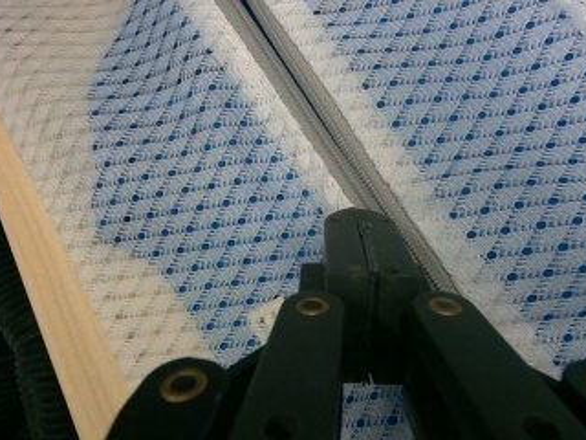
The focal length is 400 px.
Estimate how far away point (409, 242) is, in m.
0.096
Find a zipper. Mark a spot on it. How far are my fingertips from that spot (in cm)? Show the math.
Where the fingertips would meet: pixel (353, 243), depth ~ 11.2 cm
Zipper: pixel (319, 118), depth ~ 12.6 cm
Forward = object depth - fingertip depth = 12.6 - 11.2 = 1.4 cm
Right of the fingertips ~ -0.9 cm
Down from the fingertips ~ -3.9 cm
Total distance = sqrt(forward**2 + right**2 + down**2) = sqrt(1.4**2 + (-0.9)**2 + (-3.9)**2) = 4.2 cm
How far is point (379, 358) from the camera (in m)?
0.080
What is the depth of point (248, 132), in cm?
12.5
